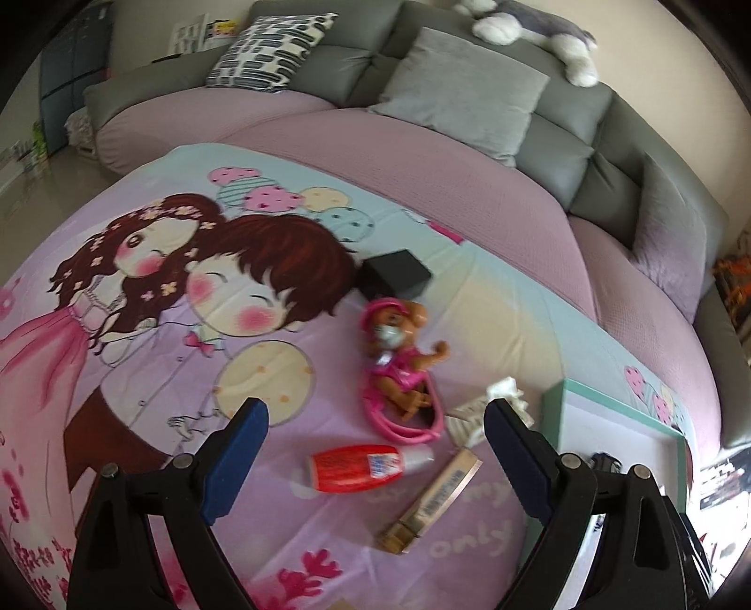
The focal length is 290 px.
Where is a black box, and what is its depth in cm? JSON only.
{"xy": [397, 277], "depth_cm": 21.7}
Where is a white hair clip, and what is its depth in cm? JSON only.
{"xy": [468, 421], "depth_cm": 18.7}
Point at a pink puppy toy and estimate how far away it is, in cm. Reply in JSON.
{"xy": [399, 356], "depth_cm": 17.4}
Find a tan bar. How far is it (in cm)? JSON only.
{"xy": [436, 499], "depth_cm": 14.1}
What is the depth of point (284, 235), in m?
0.249
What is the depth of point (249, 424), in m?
0.091
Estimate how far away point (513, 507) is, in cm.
15.9
